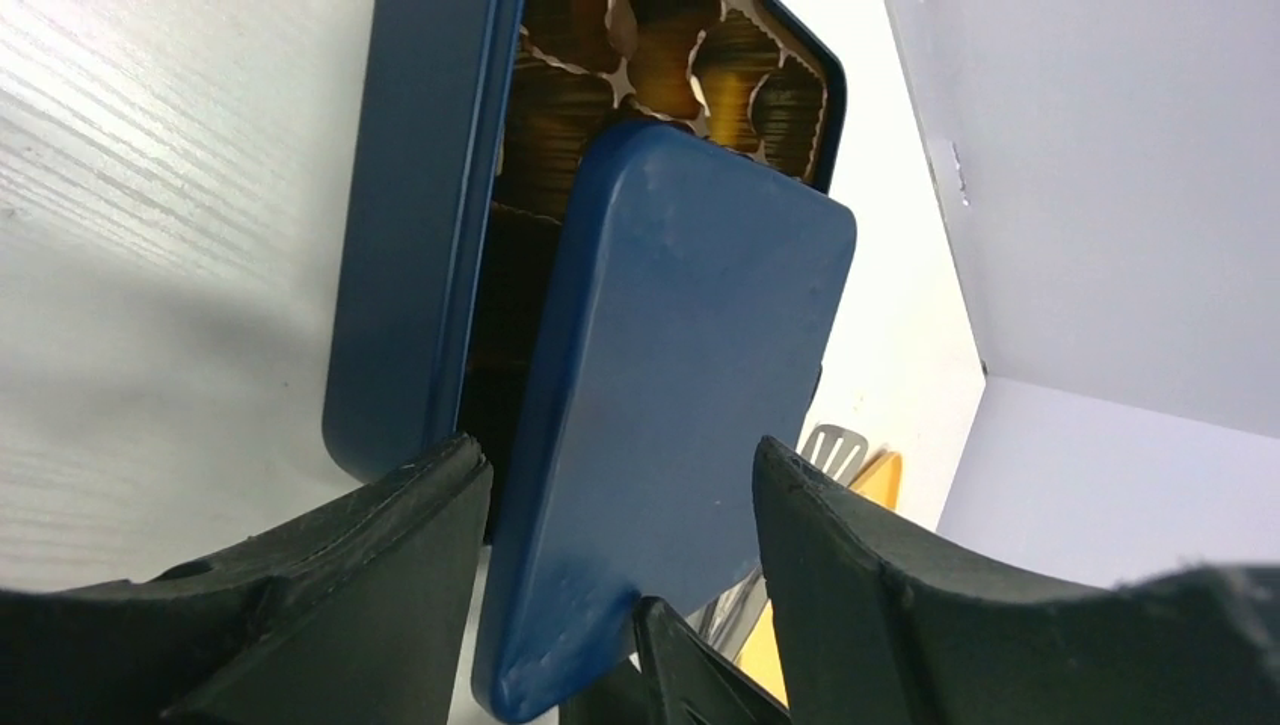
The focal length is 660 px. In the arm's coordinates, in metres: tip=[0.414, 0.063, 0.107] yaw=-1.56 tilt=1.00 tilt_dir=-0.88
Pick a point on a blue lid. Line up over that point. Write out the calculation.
Blue lid: at (704, 257)
Going straight down, the gripper lands at: (476, 393)
Gap right in the image ≈ 0.069 m
Gap up in the image ≈ 0.031 m
Image right, in the arm's axes = (cos(yaw), sin(yaw)) = (cos(-1.56), sin(-1.56)) = (0.011, -1.000)
Image up, in the arm's axes = (-sin(yaw), cos(yaw)) = (1.000, 0.011)
Move = gap right · image right + gap up · image up = 0.069 · (0.011, -1.000) + 0.031 · (1.000, 0.011) = (0.032, -0.069) m
Goal = tip + move = (0.414, 0.063) + (0.032, -0.069) = (0.446, -0.006) m
Distance to move = √(0.032² + (-0.069)²) = 0.076 m
Lined up before the move (within 0.02 m)? 0.076 ≥ 0.02, so no
